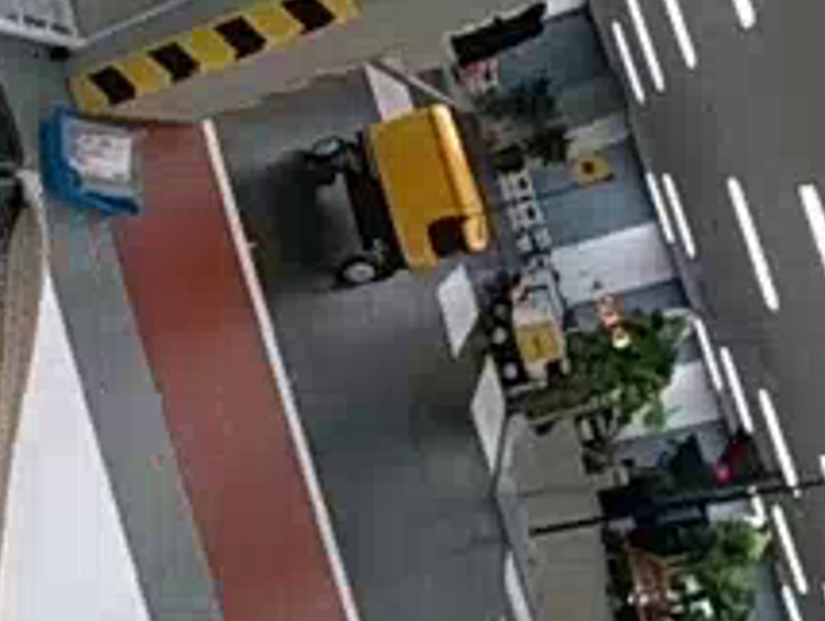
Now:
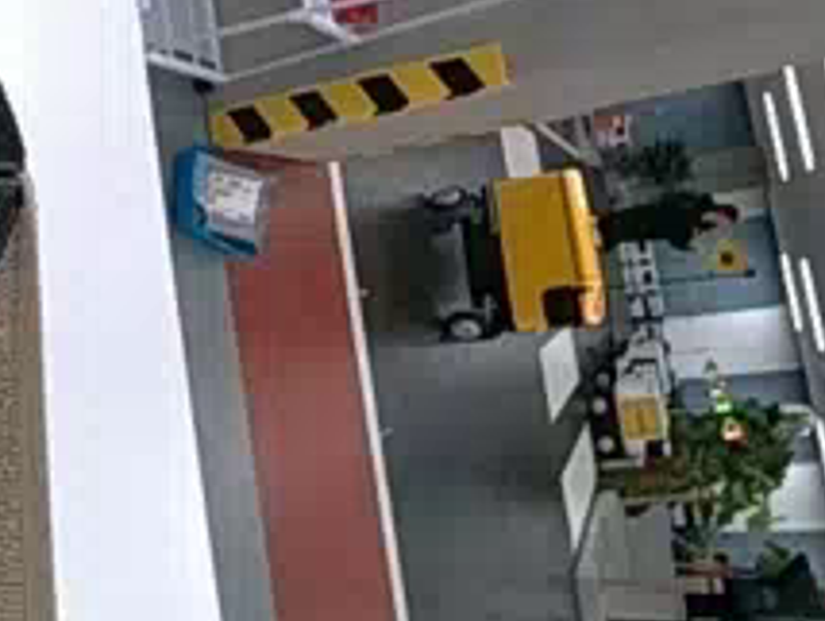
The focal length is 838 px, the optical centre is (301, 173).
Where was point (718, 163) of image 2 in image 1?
[581, 97]
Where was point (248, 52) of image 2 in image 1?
[100, 11]
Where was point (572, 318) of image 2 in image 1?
[458, 246]
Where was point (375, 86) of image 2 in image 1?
[232, 31]
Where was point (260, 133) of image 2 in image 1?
[124, 92]
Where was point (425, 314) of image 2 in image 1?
[318, 261]
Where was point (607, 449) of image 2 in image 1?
[511, 375]
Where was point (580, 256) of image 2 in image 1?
[458, 185]
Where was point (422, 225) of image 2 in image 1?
[305, 177]
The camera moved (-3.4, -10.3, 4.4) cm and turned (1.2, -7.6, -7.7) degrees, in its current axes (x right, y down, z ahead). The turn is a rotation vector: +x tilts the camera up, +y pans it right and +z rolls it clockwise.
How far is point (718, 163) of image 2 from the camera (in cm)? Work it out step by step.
Match in image 1: (581, 97)
Lens distortion: small
Without the rotation = (581, 97) rotated by (-1.2, 7.6, 7.7) degrees = (717, 159)
Disparity in y = 159 - 163 = -4 px, too small to triangulate
Depth by eye ≈ 1279.5 cm
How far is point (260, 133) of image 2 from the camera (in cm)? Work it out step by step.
Match in image 1: (124, 92)
Lens distortion: small
Without the rotation = (124, 92) rotated by (-1.2, 7.6, 7.7) degrees = (248, 96)
Disparity in y = 96 - 133 = -37 px
Pixels from centre = 96 - 173 = -77 px
Depth = (focal length * move down - pixels from centre * move ahead) / disparity = (838 * (-10.3) - (-77) * 4.4) / (-37) = (-8631.4 - (-338.8)) / (-37) = -8292.6 / (-37) = 224.1 cm
